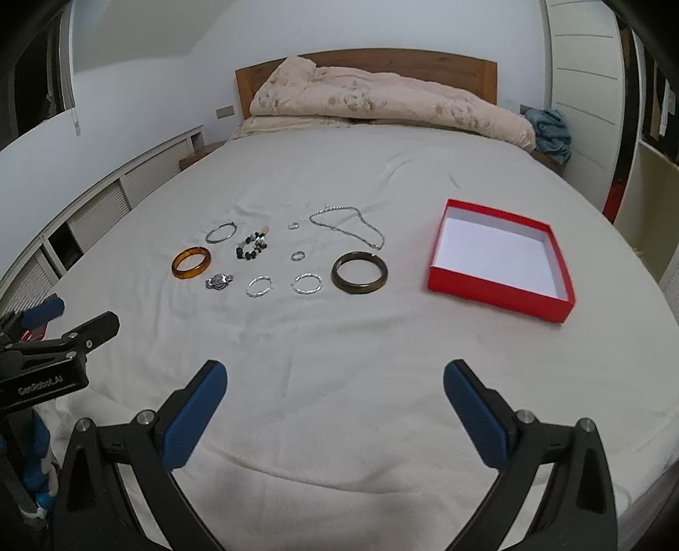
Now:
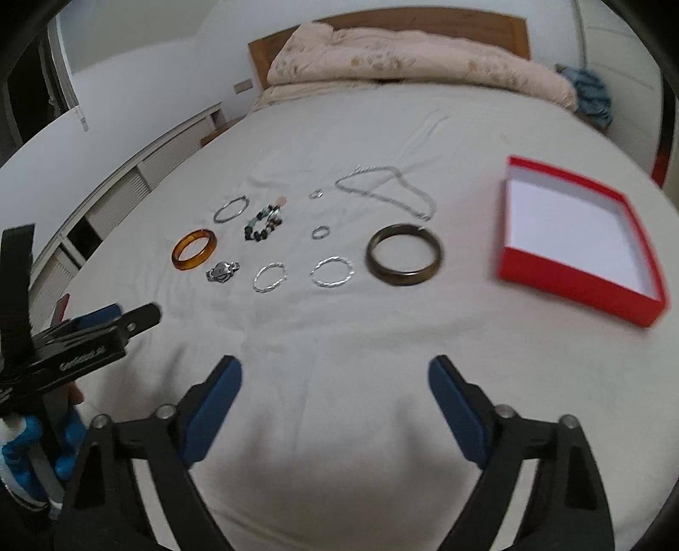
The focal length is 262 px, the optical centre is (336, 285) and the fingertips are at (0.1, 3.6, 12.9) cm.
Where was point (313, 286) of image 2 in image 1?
[293, 293]
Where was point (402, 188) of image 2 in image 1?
[361, 224]
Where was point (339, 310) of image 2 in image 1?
[312, 310]
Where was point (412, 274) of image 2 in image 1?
[365, 285]
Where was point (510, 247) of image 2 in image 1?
[435, 266]
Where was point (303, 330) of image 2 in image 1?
[286, 323]
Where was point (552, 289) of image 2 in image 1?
[470, 296]
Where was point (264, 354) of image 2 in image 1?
[257, 340]
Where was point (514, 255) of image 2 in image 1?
[438, 272]
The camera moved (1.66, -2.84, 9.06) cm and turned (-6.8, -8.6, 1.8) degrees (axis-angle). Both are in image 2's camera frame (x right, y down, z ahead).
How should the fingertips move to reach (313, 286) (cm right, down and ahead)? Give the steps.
Same point in image 1: (293, 293)
Lens distortion: small
Corrected for the turn = (293, 293) rotated by (6.8, 8.6, -1.8) degrees = (332, 263)
Parallax in y = 263 - 286 = -23 px
Pixels from centre = 263 - 285 = -22 px
Depth = (focal length * move down - pixels from centre * move ahead) / parallax = (262 * (-2.84) - (-22) * 9.06) / (-23) = (-744.08 - (-199.32)) / (-23) = -544.76 / (-23) = 23.7 cm
Right of the camera = (x - centre x) * depth / focal length = (313 - 336) * 23.7 / 262 = -2.1 cm
Down from the camera = (y - centre y) * depth / focal length = (286 - 285) * 23.7 / 262 = 0.1 cm
Offset = (right, down, depth) - fingertips = (-2.1, 0.1, 23.7) - (0.1, 3.6, 12.9) = (-2.2, -3.5, 10.8) cm
Between the fingers? no
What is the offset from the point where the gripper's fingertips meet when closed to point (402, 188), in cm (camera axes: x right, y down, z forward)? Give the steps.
Same point in image 1: (361, 224)
Lens distortion: small
Corrected for the turn = (361, 224) rotated by (6.8, 8.6, -1.8) degrees = (401, 187)
Parallax in x = 401 - 402 = -1 px, too small to triangulate
Depth ~ 32.0 cm
Right of the camera ~ 8.7 cm
Down from the camera ~ -12.7 cm
Offset = (right, down, depth) - fingertips = (8.7, -12.7, 32.0) - (0.1, 3.6, 12.9) = (8.6, -16.3, 19.1) cm
Between the fingers? no
